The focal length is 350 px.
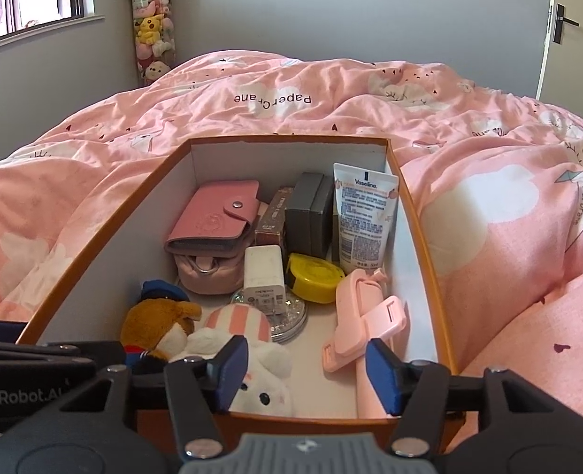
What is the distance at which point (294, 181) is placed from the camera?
37.0 cm

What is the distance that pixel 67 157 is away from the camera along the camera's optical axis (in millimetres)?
491

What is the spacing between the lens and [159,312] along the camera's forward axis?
0.225 m

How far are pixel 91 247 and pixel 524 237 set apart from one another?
0.983ft

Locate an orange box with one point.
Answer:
(295,422)

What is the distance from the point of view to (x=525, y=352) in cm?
16.6

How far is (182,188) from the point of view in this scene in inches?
13.75

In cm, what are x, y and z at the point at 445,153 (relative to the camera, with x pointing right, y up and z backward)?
(18.9, 10.7, -40.1)

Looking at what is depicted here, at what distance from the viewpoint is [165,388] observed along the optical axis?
0.275 feet

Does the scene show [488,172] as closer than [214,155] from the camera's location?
Yes

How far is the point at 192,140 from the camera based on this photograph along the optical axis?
35.6 centimetres

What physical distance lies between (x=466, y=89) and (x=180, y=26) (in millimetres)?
1856

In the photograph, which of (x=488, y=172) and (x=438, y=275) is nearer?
(x=438, y=275)

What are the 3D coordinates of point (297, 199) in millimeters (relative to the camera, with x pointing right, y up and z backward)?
(6, 33, -314)

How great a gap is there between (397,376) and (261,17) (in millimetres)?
2215

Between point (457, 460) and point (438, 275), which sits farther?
point (438, 275)

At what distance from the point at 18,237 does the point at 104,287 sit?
0.262 meters

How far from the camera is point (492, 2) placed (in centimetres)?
141.2
